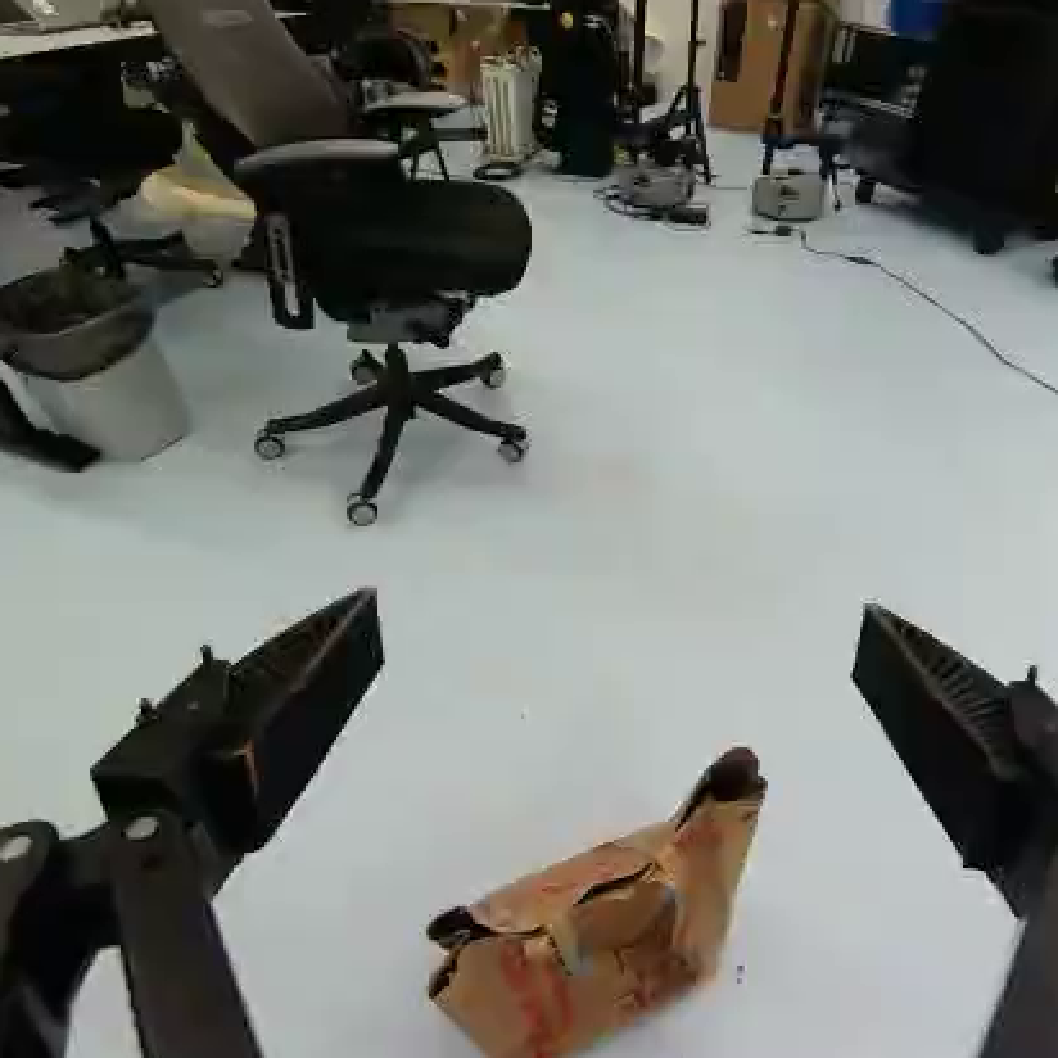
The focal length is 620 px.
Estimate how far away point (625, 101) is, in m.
3.610
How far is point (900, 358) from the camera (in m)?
2.042
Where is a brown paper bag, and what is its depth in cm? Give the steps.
Position in the image: (656, 915)
Opposite edges: (450, 1018), (751, 847)
Span in pixels = √((751 - 450)² + (1018 - 847)²) = 346 px
Real span ≈ 34.5 cm
Depth = focal length · real span / span in pixels = 620 · 34.5 / 346 = 61.8 cm
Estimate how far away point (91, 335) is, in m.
1.244
